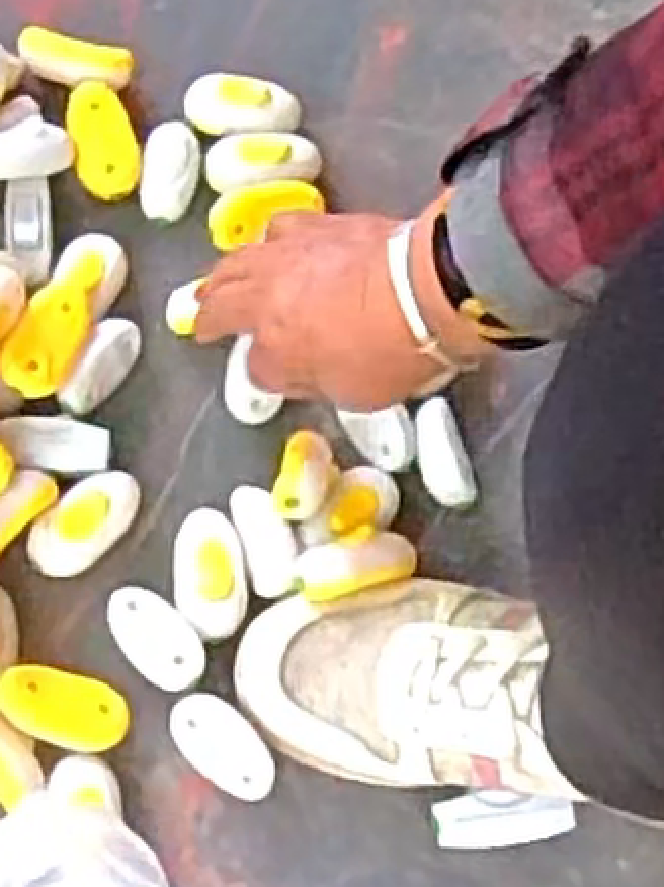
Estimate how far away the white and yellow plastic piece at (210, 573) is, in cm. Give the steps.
Endpoints: (210, 507), (209, 641)
Physical span ≈ 6.1 cm
Apparent span = √((210 - 209)² + (641 - 507)²) = 134 px
Focal length ≈ 1350 px
Distance = focal length · physical span / apparent span = 1350 · 6.1 / 134 = 61.5 cm
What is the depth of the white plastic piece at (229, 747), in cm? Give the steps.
Endpoints: (177, 701), (270, 793)
Physical span ≈ 5.9 cm
Apparent span = √((270 - 177)² + (793 - 701)²) = 131 px
Distance = focal length · physical span / apparent span = 1350 · 5.9 / 131 = 60.8 cm
